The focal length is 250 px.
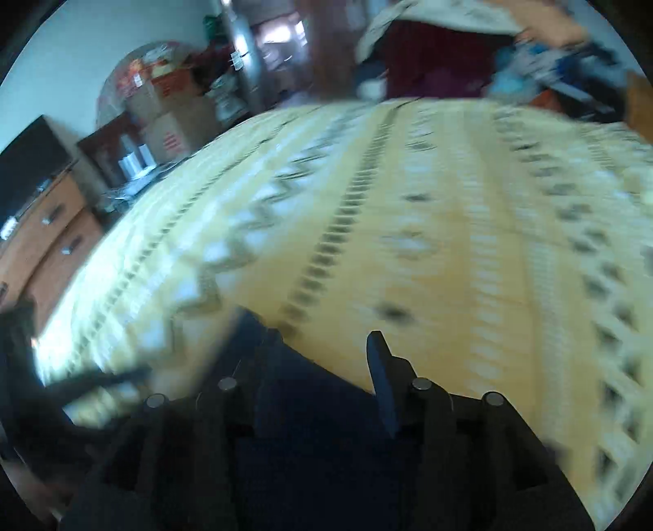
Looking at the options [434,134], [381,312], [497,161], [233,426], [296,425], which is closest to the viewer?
[233,426]

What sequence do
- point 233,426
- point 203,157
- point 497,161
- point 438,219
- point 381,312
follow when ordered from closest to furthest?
point 233,426 < point 381,312 < point 438,219 < point 497,161 < point 203,157

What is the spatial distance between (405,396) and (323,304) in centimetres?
18.0

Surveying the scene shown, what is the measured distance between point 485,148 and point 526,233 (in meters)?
0.300

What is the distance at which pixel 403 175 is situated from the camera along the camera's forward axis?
0.398m

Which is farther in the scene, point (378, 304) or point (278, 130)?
point (278, 130)

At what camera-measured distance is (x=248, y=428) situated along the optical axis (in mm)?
66

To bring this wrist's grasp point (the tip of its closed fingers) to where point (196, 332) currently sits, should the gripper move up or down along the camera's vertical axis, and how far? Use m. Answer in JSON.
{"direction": "down", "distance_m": 0.034}

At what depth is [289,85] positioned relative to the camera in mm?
1608

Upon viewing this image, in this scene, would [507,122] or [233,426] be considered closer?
[233,426]

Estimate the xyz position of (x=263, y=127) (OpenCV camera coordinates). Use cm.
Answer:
(-21.8, -50.0, 76.4)

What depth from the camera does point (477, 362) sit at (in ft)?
0.599

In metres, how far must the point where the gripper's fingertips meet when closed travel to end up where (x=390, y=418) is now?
0.065

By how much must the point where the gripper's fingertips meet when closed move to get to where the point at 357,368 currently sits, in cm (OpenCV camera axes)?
(2.7, 4.9, 7.2)

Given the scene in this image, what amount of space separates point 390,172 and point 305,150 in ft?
0.738

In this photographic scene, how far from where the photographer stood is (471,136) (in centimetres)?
48.9

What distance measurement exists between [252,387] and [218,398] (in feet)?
0.046

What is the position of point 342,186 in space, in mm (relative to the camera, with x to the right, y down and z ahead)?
(29, -136, 395)

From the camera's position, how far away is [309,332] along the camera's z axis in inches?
9.14

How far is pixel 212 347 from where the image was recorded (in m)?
0.231

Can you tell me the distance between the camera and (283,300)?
0.262m

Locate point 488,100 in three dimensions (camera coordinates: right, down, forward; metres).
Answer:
(0.673, -0.691, 0.680)

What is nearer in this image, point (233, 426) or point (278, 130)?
point (233, 426)

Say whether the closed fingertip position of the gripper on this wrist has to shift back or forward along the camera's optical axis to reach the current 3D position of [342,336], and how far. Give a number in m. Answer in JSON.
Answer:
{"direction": "forward", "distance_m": 0.096}

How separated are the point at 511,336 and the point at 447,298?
0.269ft

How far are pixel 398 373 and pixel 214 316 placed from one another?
0.230 meters

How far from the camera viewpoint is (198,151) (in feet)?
2.440
